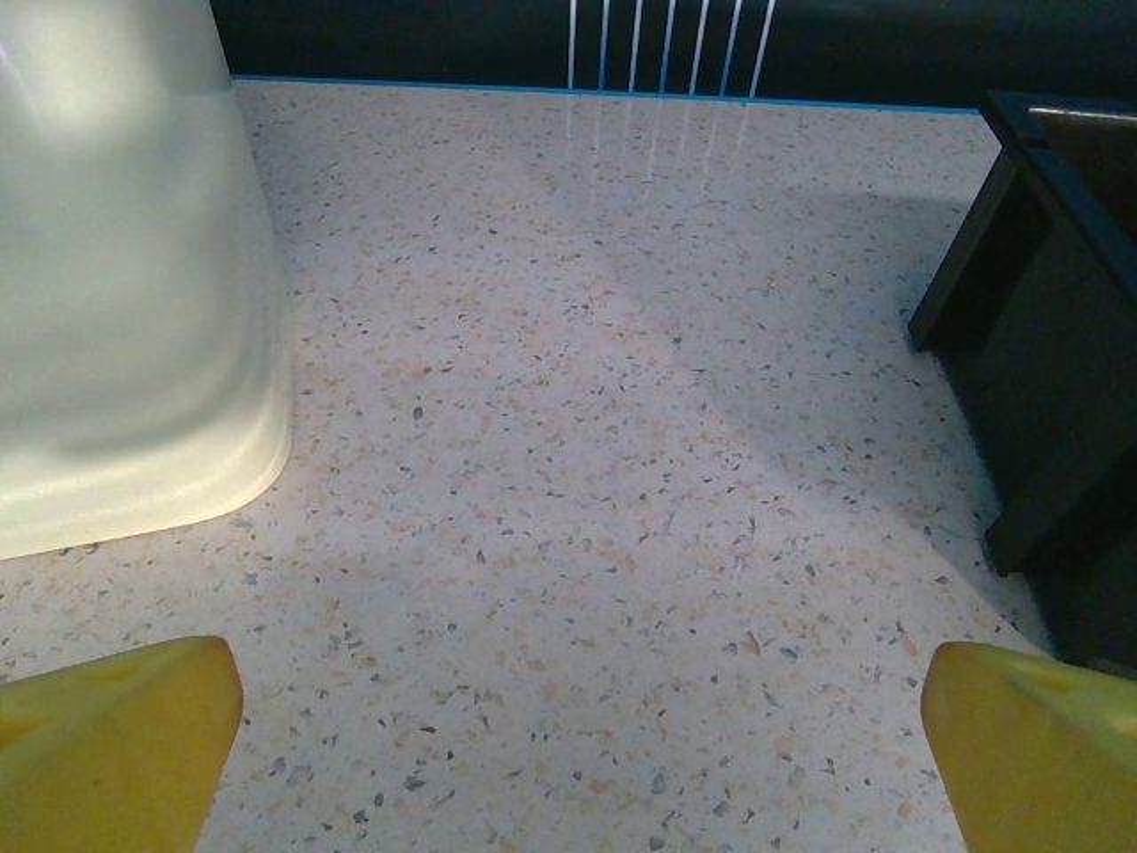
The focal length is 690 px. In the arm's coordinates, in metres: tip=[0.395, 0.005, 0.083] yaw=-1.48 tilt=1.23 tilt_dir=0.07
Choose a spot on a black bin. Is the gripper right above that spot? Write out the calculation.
Black bin: at (1049, 356)
Where the gripper would land: (558, 822)
Error right in the image ≈ 0.128 m
Error up in the image ≈ 0.103 m
Image right, in the arm's axes = (cos(yaw), sin(yaw)) = (cos(-1.48), sin(-1.48)) = (0.091, -0.996)
Image up, in the arm's axes = (-sin(yaw), cos(yaw)) = (0.996, 0.091)
Move = error right × image right + error up × image up = 0.128 × (0.091, -0.996) + 0.103 × (0.996, 0.091) = (0.114, -0.118) m
Target = tip + move = (0.395, 0.005) + (0.114, -0.118) = (0.509, -0.113) m
Length of the move = √(0.114² + (-0.118)²) = 0.164 m
Lined up (within 0.02 m)? 0.164 ≥ 0.02, so no
